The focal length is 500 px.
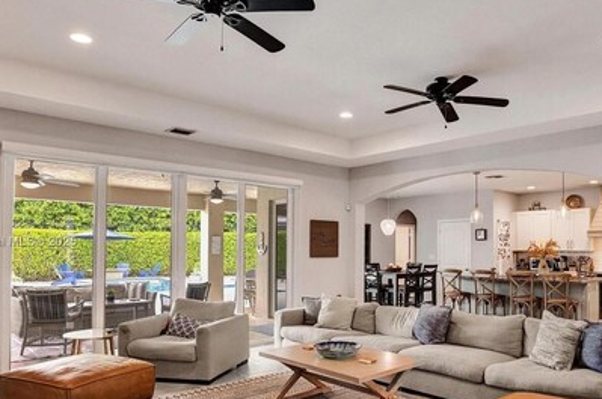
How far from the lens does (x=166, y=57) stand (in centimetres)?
461

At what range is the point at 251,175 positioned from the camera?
22.9 feet

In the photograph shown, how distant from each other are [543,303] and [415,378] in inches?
127

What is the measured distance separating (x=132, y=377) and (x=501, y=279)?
17.2 ft

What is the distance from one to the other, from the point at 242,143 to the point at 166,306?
2232 millimetres

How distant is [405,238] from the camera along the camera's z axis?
12976mm

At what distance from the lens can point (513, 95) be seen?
5130 mm

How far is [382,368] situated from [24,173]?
4165 millimetres

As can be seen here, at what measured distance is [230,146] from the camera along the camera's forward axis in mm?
6801

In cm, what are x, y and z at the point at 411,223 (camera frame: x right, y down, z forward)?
(289, 63, 1275)

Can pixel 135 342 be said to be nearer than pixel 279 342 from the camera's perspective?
Yes

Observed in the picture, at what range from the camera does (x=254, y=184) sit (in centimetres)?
713

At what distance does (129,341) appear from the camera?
5063 millimetres

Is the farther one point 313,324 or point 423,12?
point 313,324

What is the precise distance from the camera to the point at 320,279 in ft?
25.1

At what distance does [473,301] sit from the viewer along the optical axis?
25.8 feet

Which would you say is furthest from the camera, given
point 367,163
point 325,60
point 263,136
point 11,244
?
point 367,163

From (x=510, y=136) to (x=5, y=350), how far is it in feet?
19.1

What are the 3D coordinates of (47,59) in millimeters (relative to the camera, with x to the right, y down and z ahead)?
(-2186, -1207, 4809)

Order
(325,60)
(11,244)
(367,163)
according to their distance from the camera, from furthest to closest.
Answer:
1. (367,163)
2. (11,244)
3. (325,60)

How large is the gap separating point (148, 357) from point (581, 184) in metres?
8.69

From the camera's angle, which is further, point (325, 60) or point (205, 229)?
point (205, 229)

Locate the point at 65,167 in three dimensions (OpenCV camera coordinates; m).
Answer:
(-2.48, -0.32, 5.75)
